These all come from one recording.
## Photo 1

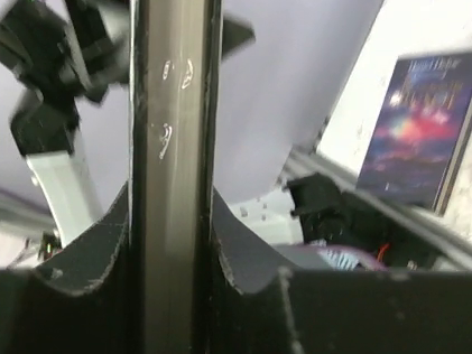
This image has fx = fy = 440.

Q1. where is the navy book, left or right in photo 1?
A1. right

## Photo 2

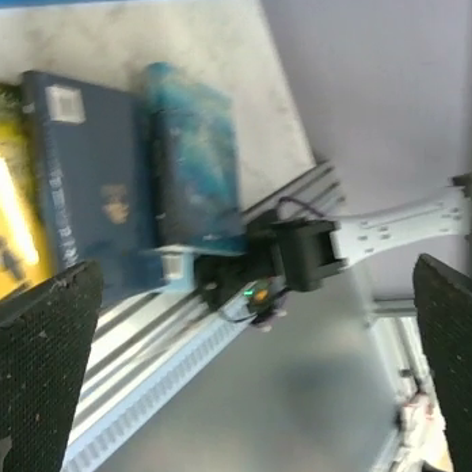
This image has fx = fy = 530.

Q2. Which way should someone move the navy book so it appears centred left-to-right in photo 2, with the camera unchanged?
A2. right

